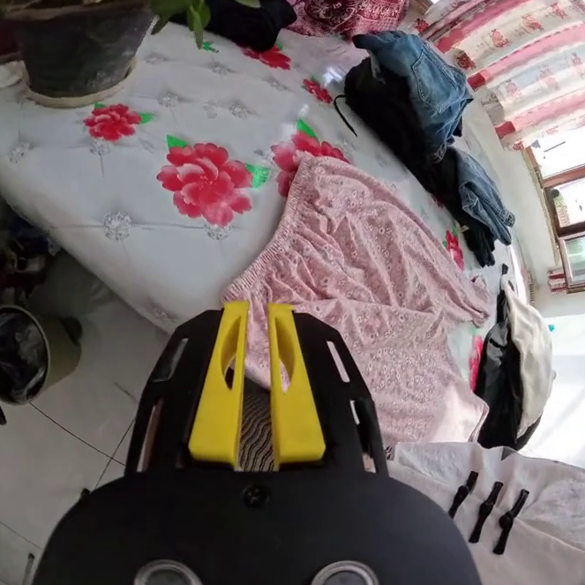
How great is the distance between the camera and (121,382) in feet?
2.599

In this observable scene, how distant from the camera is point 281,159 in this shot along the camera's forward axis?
35.4cm

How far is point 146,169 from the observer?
24.2 centimetres

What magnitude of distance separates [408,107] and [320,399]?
2.133 feet

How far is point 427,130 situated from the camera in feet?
1.485

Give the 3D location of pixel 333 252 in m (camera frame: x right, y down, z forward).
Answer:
(0.058, -0.057, 0.351)

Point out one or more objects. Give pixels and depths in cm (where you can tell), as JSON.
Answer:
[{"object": "pink floral long pants", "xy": [364, 288], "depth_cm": 36.9}, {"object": "tiled floor", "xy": [39, 446]}, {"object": "white quilted bedspread", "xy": [126, 173], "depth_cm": 22.7}]

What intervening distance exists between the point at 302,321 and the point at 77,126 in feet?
1.188

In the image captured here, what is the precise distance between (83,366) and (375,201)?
1.104 meters

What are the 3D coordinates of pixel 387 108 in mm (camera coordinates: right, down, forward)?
(233, -424, 470)

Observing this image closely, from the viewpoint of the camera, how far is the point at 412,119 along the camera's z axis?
472mm

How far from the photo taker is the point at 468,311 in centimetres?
64.0

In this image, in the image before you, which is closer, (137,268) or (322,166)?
(137,268)

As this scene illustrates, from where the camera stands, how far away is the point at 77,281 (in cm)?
73.9

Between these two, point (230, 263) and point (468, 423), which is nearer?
point (230, 263)

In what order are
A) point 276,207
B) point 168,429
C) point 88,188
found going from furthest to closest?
point 276,207
point 88,188
point 168,429

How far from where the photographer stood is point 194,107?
11.42 inches

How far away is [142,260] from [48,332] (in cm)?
58.5
